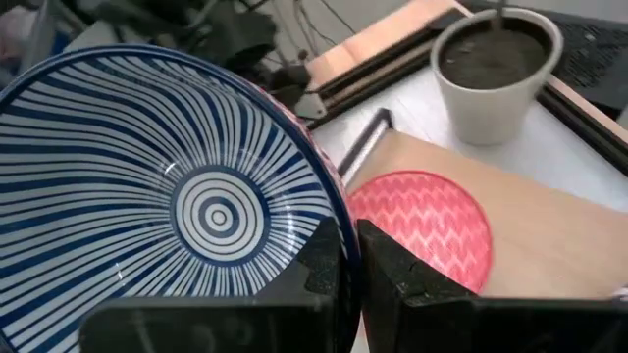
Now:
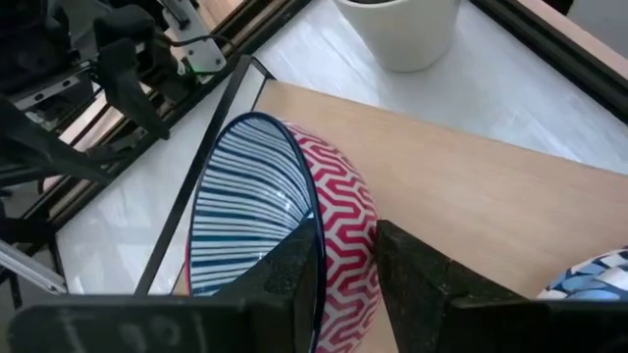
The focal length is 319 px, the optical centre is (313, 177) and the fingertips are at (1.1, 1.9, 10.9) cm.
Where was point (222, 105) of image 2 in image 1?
[361, 140]
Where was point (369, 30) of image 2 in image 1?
[459, 108]
